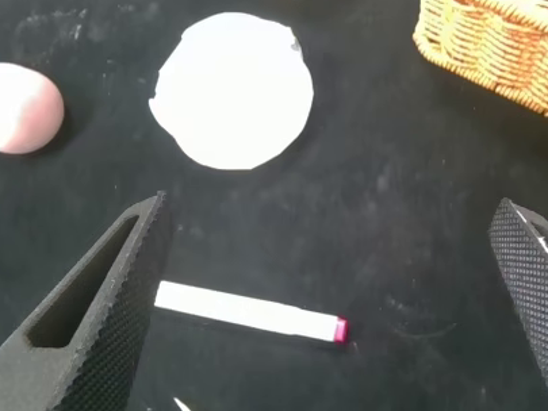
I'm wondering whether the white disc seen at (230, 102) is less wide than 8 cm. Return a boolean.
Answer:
false
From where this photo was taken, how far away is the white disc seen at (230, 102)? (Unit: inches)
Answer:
11 in
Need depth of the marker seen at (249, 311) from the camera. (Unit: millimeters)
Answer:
258 mm
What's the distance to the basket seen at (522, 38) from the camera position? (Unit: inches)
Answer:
9 in
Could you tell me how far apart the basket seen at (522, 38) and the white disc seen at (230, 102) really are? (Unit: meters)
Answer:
0.17 m
